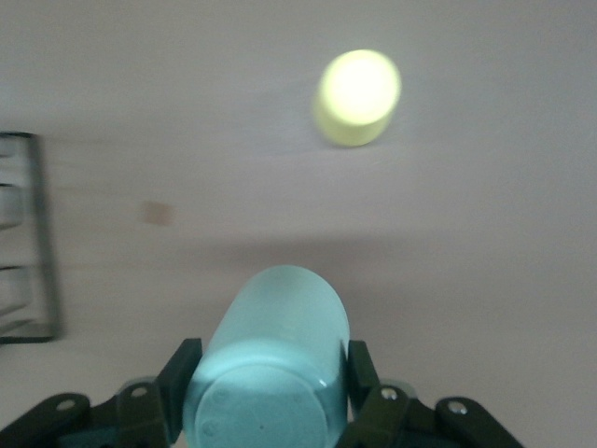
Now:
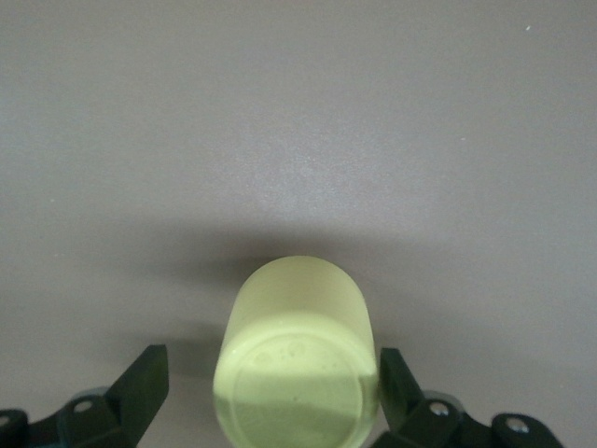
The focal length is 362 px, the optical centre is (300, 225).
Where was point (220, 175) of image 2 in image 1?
[292, 34]
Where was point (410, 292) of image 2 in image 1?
[411, 72]
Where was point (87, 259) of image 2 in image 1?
[231, 100]
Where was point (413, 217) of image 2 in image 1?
[403, 28]
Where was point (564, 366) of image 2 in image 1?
[507, 92]
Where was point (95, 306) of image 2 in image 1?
[241, 125]
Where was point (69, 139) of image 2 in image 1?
[205, 36]
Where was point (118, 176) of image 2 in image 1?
[236, 50]
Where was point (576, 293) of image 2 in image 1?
[505, 48]
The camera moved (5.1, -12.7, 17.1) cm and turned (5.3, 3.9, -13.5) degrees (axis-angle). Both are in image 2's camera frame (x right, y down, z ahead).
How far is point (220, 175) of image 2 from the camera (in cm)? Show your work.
In image 1: (292, 34)
Lens distortion: small
Corrected for the turn = (292, 34) rotated by (-5.3, -3.9, 13.5) degrees = (308, 75)
Shift in y = 75 - 175 = -100 px
Pixels from centre = 75 - 225 = -150 px
Depth = (focal length * move down - pixels from centre * move ahead) / shift = (362 * (-12.7) - (-150) * 17.1) / (-100) = (-4597.4 - (-2565)) / (-100) = -2032.4 / (-100) = 20.3 cm
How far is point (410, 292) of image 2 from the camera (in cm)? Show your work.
In image 1: (411, 72)
Lens distortion: small
Corrected for the turn = (411, 72) rotated by (-5.3, -3.9, 13.5) degrees = (409, 138)
Shift in y = 138 - 292 = -154 px
Pixels from centre = 138 - 225 = -87 px
Depth = (focal length * move down - pixels from centre * move ahead) / shift = (362 * (-12.7) - (-87) * 17.1) / (-154) = (-4597.4 - (-1487.7)) / (-154) = -3109.7 / (-154) = 20.2 cm
